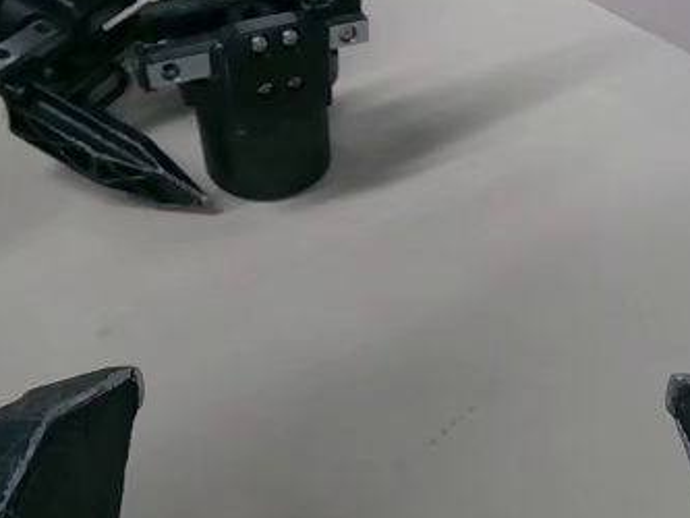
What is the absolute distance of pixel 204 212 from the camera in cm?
28.8

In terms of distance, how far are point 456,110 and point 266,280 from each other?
0.11 metres

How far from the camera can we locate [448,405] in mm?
220

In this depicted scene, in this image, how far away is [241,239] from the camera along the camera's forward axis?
277 mm

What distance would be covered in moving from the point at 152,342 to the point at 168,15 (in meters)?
0.10

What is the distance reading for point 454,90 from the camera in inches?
13.02

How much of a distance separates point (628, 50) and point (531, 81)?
5.0 centimetres

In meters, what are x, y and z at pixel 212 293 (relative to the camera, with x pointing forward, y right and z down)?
(0.259, -0.042, 0.011)

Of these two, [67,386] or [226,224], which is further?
[226,224]

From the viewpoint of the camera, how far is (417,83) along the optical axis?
1.100 feet

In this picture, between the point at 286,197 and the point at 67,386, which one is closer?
the point at 67,386

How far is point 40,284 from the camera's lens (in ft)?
0.87

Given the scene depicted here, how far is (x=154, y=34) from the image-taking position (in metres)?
0.27

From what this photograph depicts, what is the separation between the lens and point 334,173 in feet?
0.98

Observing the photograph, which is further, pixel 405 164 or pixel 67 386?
pixel 405 164

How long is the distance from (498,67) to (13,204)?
197mm

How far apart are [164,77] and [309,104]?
4.7cm

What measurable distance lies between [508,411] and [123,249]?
139 mm

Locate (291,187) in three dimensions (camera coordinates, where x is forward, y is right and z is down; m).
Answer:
(0.290, -0.019, -0.025)

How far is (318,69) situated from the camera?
0.27 metres

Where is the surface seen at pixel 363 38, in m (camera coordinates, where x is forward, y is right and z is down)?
(0.278, 0.006, -0.074)
